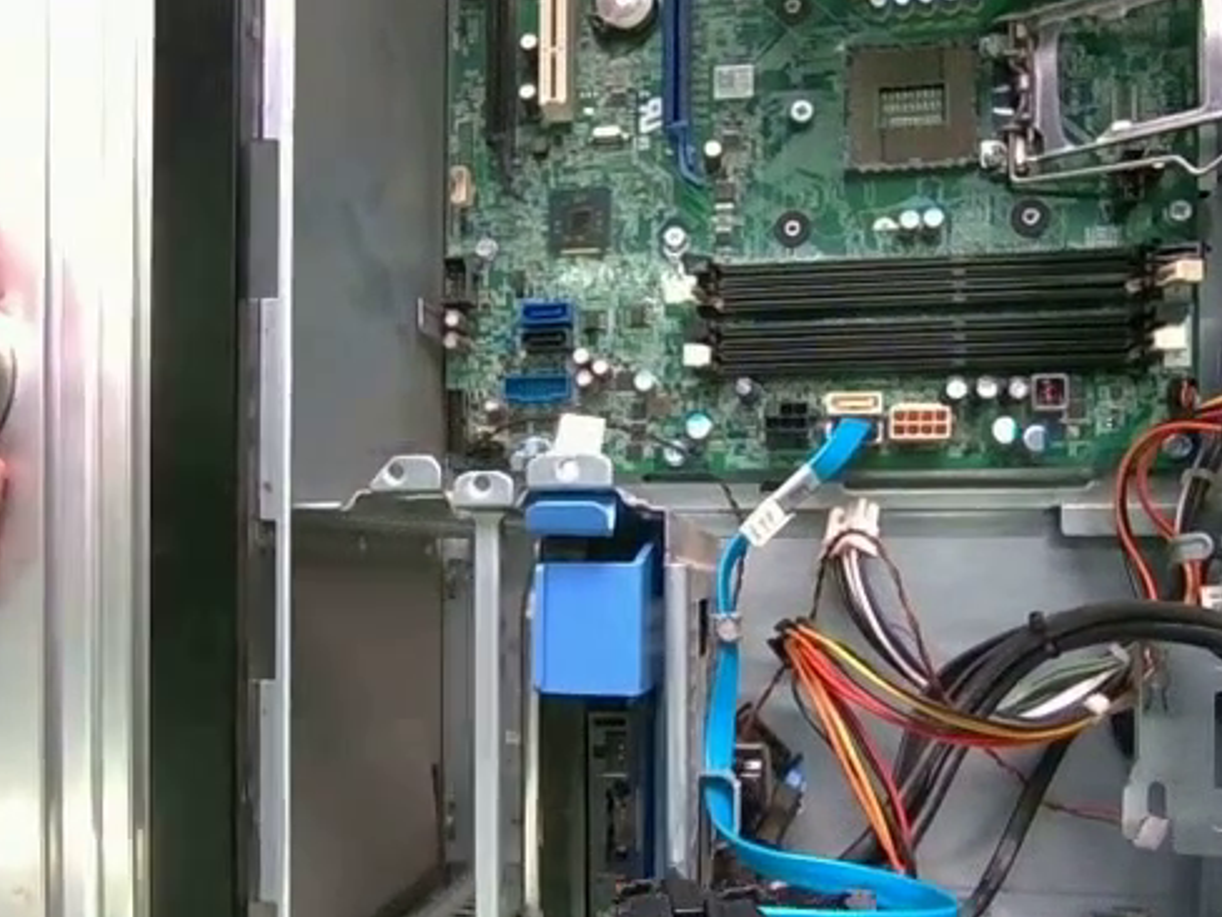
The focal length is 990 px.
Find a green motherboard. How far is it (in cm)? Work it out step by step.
Position in the image: (775, 144)
Edges: (449, 217), (1200, 217)
Size in the image = 1200 - 449 = 751 px
Real size ≈ 24.7 cm
Depth = focal length · real size / size in the image = 990 · 24.7 / 751 = 32.6 cm
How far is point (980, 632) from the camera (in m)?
0.330
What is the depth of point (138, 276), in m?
0.397
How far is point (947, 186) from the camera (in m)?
0.322
